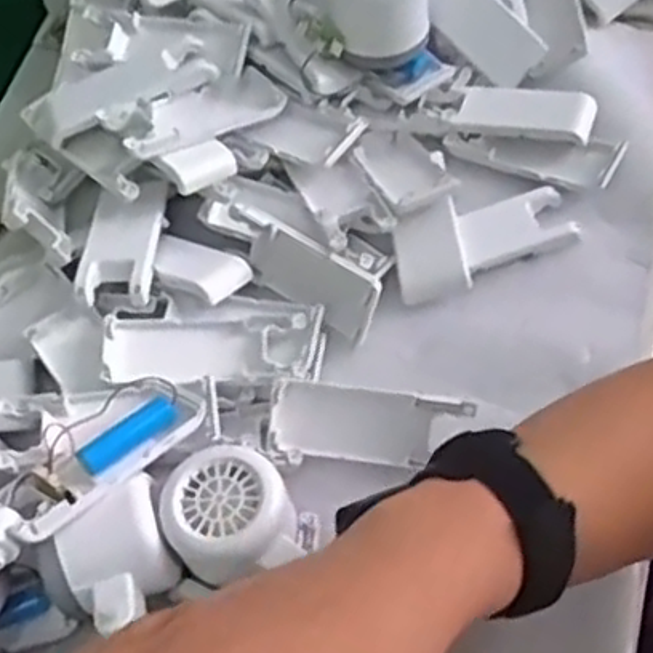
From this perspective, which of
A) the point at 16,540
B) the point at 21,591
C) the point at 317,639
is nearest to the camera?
the point at 317,639

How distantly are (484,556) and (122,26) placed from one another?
42.1cm

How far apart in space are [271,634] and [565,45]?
43.6 centimetres

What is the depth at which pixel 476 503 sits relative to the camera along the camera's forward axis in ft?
1.067

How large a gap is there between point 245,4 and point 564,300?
0.264 m

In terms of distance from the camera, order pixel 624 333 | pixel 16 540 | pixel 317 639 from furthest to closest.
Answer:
pixel 624 333 > pixel 16 540 > pixel 317 639

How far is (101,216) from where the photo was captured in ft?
1.822

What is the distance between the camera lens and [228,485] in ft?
1.468

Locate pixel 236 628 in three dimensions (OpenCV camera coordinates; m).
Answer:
(-0.028, 0.093, 0.297)

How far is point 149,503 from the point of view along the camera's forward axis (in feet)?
1.477

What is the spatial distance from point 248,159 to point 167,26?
0.102 m

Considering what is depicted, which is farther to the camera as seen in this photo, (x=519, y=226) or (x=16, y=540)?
(x=519, y=226)

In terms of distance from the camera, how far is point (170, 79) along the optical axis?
0.573m

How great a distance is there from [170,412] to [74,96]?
218 mm

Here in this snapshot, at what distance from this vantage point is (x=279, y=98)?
0.578 meters

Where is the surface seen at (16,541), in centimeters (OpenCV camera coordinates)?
(-13.4, 9.4, 42.4)

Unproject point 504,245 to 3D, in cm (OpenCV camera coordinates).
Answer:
(10.1, -4.6, 54.4)

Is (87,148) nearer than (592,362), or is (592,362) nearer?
(592,362)

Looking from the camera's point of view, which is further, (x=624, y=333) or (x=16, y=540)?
(x=624, y=333)

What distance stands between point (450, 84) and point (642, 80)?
0.120m

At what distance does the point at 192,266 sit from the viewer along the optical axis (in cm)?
56.4

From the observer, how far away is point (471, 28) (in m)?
0.603

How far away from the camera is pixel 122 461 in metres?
0.455
